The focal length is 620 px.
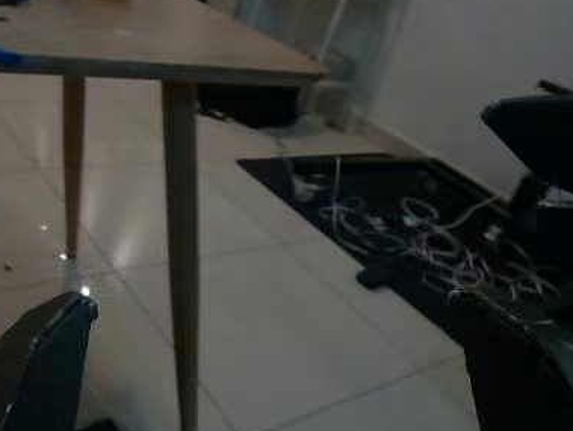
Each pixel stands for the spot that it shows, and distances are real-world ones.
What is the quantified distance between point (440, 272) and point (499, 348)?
1.833 m

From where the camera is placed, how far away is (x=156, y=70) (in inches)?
24.82

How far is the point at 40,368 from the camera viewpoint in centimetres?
7.9

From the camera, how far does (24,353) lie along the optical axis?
8.0cm

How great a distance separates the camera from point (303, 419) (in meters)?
1.189

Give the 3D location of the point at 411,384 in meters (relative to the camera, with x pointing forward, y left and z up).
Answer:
(1.384, -0.276, -0.376)

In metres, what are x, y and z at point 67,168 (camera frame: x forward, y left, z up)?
(1.231, 0.450, 0.097)

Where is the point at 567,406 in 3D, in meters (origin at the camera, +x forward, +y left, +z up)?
(0.078, -0.034, -0.024)

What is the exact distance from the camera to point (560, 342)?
8.7 centimetres

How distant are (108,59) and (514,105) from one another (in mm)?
456

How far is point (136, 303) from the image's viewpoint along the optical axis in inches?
52.86

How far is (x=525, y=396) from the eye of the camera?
0.088 meters

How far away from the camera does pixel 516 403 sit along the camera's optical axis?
9.0 centimetres

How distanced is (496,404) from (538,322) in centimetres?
1.4

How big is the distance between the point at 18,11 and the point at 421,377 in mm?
1133

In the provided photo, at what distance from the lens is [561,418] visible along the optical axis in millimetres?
79
